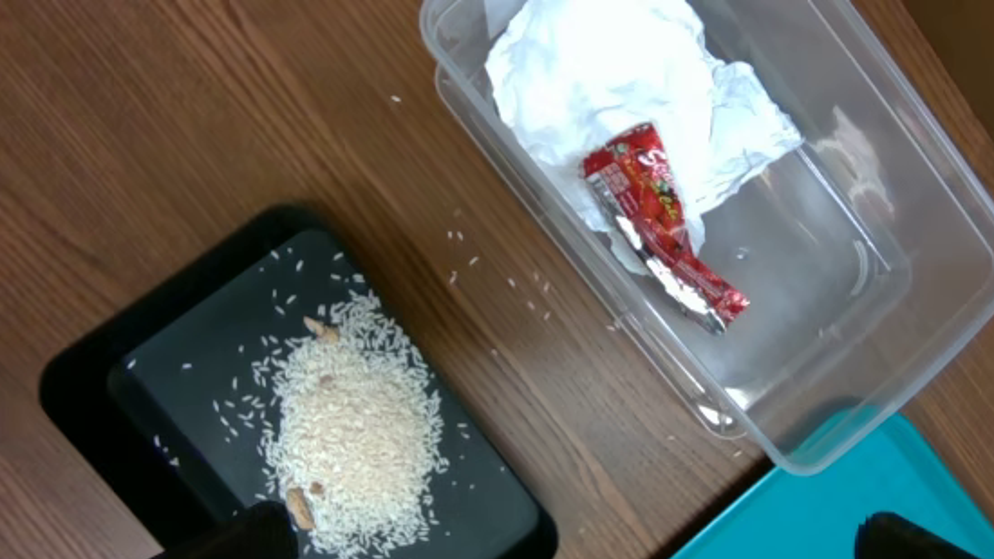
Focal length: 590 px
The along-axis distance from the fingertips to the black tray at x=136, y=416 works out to 230 millimeters.
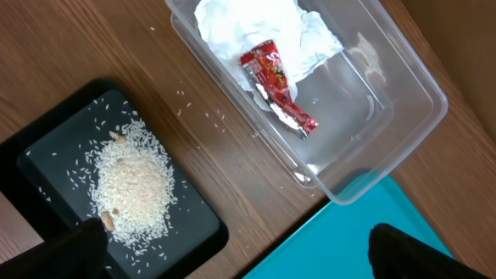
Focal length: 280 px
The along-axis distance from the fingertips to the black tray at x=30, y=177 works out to 230 millimeters.
